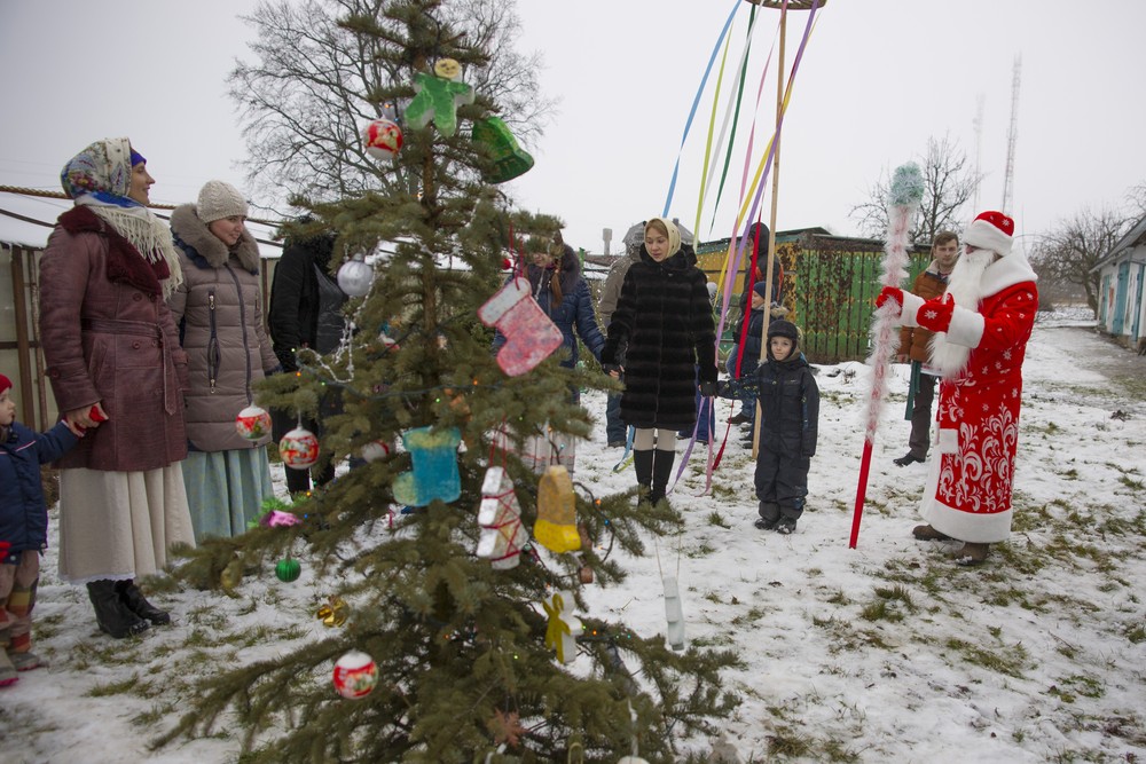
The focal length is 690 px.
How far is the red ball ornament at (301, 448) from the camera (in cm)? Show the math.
Opposite edges: (299, 426), (299, 469)
True size ≈ 11.6 cm
Apparent size = 469 - 426 = 43 px
Depth = focal length * true size / apparent size = 690 * 11.6 / 43 = 186.1 cm
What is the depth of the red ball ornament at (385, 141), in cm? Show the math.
Opposite edges: (382, 118), (382, 159)
True size ≈ 10.1 cm
Apparent size = 159 - 118 = 41 px
Depth = focal length * true size / apparent size = 690 * 10.1 / 41 = 170.0 cm
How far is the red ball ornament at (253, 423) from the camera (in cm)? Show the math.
Opposite edges: (253, 404), (253, 441)
True size ≈ 12.2 cm
Apparent size = 441 - 404 = 37 px
Depth = focal length * true size / apparent size = 690 * 12.2 / 37 = 227.5 cm
